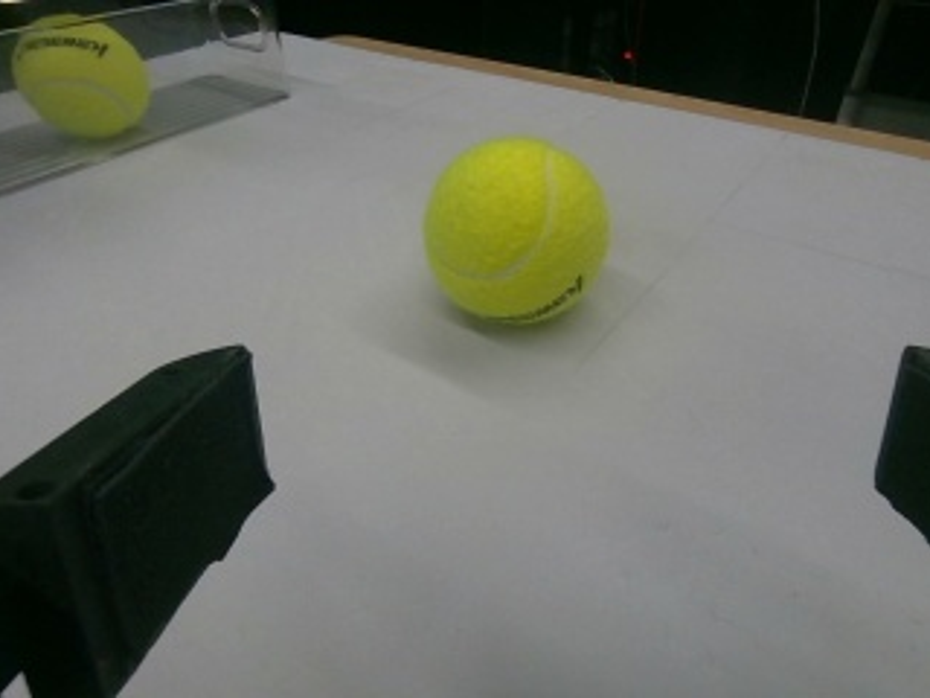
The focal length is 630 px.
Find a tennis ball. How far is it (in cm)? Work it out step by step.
Position in the image: (515, 219)
Edges: (517, 138), (517, 321)
Size in the image = 321 - 138 = 183 px
Real size ≈ 6.1 cm
Distance from the camera = focal length · real size / size in the image = 630 · 6.1 / 183 = 21.0 cm
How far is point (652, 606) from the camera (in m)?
0.152
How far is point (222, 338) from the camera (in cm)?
23.2
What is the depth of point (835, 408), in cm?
20.6
